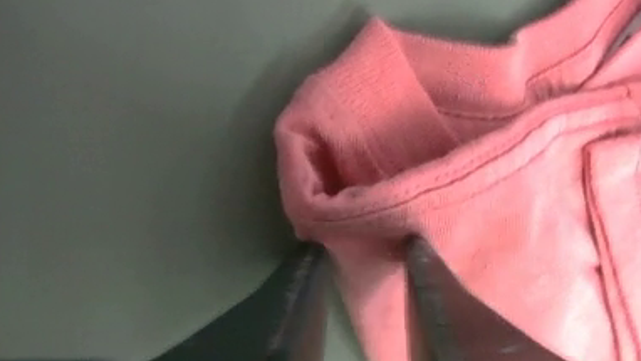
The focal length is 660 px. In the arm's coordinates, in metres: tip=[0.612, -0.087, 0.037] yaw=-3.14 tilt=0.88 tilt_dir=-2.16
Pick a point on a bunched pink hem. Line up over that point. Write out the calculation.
Bunched pink hem: at (386, 160)
Where the gripper would land: (363, 253)
Error right in the image: about 0.005 m
Error up in the image: about 0.021 m
Image right, in the arm's axes = (cos(yaw), sin(yaw)) = (cos(-3.14), sin(-3.14)) = (-1.000, -0.002)
Image up, in the arm's axes = (-sin(yaw), cos(yaw)) = (0.002, -1.000)
Move = error right * image right + error up * image up = 0.005 * (-1.000, -0.002) + 0.021 * (0.002, -1.000) = (-0.005, -0.021) m
New position = tip + move = (0.612, -0.087) + (-0.005, -0.021) = (0.607, -0.108) m
Length of the move = sqrt((-0.005)^2 + (-0.021)^2) = 0.022 m
Already lined up (within 0.02 m)? 0.022 >= 0.02, so no
